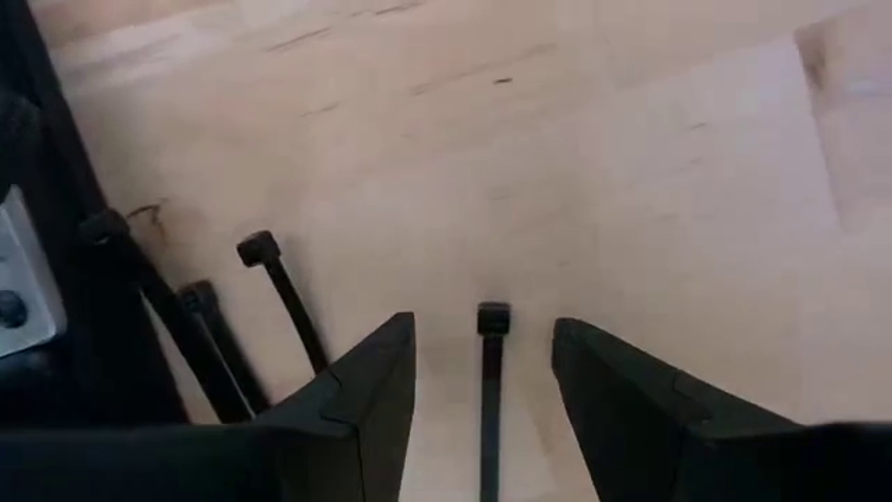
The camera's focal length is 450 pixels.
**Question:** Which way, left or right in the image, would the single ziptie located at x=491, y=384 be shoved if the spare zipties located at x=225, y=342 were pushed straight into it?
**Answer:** right

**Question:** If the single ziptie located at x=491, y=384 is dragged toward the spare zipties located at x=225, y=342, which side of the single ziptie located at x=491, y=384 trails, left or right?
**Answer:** right

